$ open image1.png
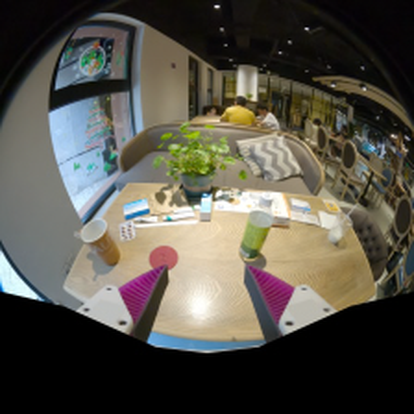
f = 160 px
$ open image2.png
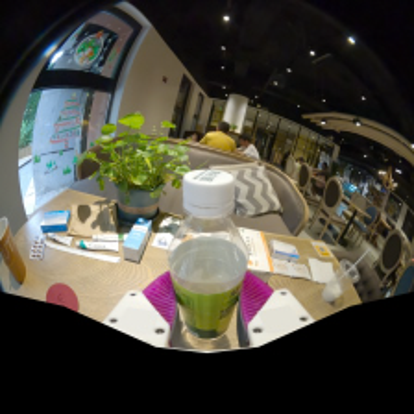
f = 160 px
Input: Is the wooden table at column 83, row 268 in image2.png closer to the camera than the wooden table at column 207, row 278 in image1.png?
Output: Yes
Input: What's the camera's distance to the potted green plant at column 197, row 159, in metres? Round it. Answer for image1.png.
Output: Around 0.56 meters
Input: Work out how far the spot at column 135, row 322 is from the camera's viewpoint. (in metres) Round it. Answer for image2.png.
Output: Around 0.06 meters
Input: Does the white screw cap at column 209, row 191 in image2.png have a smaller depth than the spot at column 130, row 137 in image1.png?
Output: Yes
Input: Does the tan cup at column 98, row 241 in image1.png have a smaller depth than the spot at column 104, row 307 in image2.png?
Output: No
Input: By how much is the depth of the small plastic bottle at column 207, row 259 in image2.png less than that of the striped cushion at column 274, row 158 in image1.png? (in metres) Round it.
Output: 1.16 meters
